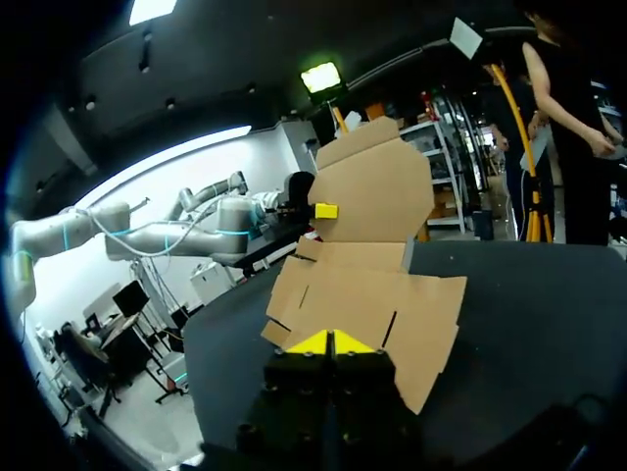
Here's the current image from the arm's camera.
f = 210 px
Which lies at a shorter distance from the camera: the box at pixel [342, 295] or point [409, 359]?
A) the box at pixel [342, 295]
B) point [409, 359]

B)

Distance from point [254, 300] to the box at pixel [342, 295]?
A) 21 centimetres
B) 40 centimetres
C) 79 centimetres

B)

distance from point [331, 226] to point [398, 119]?
A) 249 centimetres
B) 88 centimetres
C) 148 centimetres

A)

Give me the depth of point [204, 235].
A) 48 centimetres
B) 218 centimetres
C) 102 centimetres

A)

Along the viewing direction, how far away is point [398, 119]?
A) 206 centimetres
B) 98 centimetres

A)

Is the camera closer to point [254, 300] than to point [161, 246]?
A) Yes
B) No

B)

Depth check: which is nearer the camera, point [451, 241] or point [331, 226]?
A) point [451, 241]
B) point [331, 226]

B)

